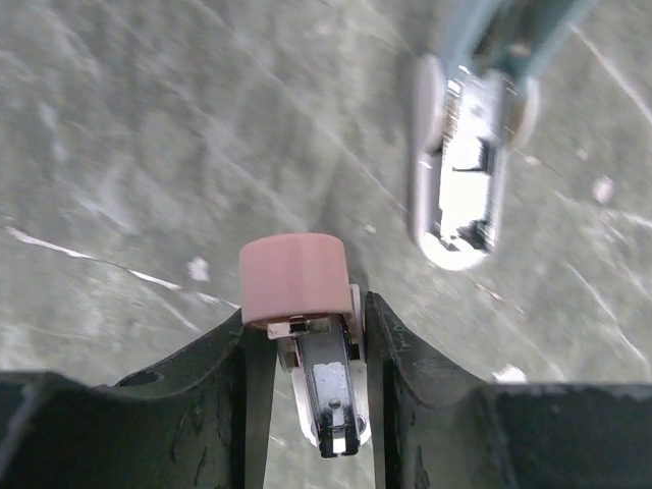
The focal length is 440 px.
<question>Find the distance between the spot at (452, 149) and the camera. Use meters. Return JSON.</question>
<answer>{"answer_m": 0.125}</answer>
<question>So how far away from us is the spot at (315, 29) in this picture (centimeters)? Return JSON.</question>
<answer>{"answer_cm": 13.3}</answer>
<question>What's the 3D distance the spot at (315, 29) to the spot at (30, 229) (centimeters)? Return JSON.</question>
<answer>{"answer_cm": 11.3}</answer>
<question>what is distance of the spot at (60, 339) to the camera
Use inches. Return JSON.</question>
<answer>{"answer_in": 6.3}</answer>
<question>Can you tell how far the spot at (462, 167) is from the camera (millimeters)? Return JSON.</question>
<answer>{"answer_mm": 128}</answer>
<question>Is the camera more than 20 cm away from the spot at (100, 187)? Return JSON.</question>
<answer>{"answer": false}</answer>
